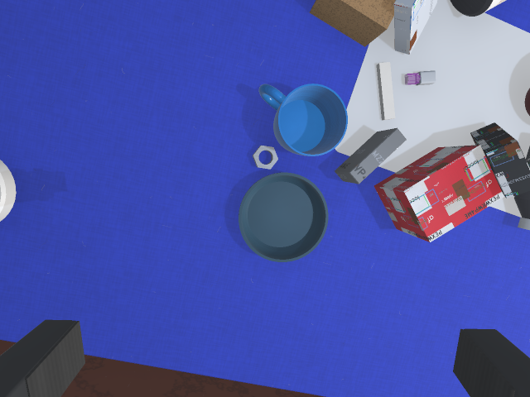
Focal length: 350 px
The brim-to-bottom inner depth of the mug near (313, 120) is 6.2 centimeters.
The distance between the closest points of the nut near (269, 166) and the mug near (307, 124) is 0.8 centimeters.
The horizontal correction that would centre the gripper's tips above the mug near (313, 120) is 11.9 centimeters.
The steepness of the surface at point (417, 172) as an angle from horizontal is 90 degrees.
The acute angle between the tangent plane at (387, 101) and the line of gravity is 89 degrees.
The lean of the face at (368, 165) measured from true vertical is 90 degrees.
